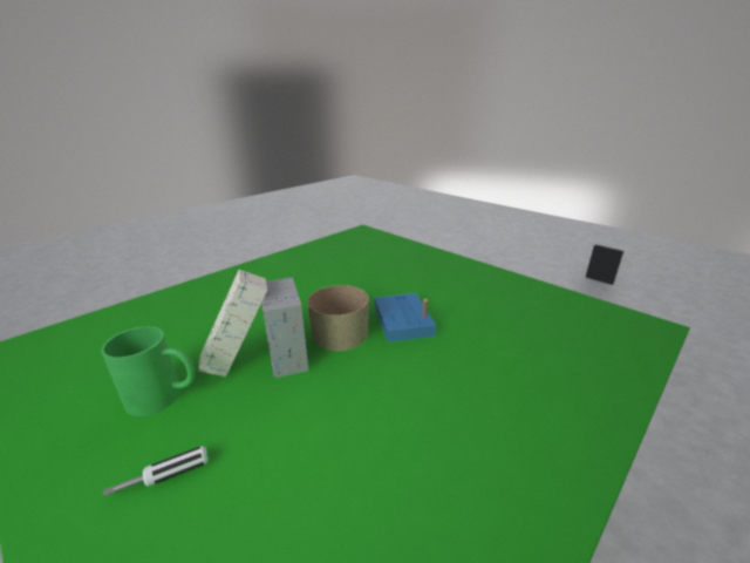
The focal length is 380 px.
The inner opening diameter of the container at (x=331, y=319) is 10.9 cm.
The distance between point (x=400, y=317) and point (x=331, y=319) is 15.1 cm.
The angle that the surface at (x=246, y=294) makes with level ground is 90°.
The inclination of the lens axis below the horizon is 27°.
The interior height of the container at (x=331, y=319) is 7.2 cm.
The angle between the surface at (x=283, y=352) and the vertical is 0°.
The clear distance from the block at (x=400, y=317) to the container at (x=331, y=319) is 3.0 cm.
